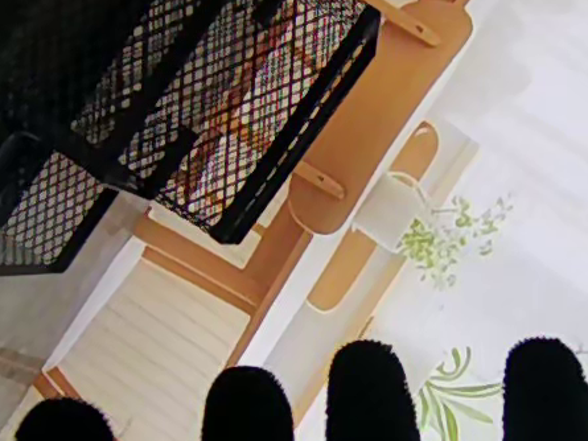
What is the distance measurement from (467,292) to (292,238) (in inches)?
5.01

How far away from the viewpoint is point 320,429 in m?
0.50

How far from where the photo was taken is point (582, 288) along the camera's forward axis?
0.44 m

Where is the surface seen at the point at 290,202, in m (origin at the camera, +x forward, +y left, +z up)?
(0.511, 0.000, 0.011)

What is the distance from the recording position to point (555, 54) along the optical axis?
18.03 inches

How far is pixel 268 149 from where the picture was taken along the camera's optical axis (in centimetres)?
27.5

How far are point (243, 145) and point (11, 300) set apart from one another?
21.0 cm

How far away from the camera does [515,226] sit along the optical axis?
1.487 ft

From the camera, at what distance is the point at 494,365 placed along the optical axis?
453 millimetres

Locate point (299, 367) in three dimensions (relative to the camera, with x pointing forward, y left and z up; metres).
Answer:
(0.507, -0.005, -0.104)

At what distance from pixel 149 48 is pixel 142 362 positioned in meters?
0.33

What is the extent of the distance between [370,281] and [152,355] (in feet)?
0.57

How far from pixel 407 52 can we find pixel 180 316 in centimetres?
24.5

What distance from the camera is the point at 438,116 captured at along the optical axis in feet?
1.56

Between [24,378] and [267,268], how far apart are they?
184 mm

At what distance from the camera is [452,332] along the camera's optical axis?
465 millimetres

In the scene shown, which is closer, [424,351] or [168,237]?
[424,351]

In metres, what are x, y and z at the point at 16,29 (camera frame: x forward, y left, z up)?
(0.245, 0.081, 0.056)

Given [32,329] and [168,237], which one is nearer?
[32,329]

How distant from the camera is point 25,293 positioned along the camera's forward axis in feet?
1.43
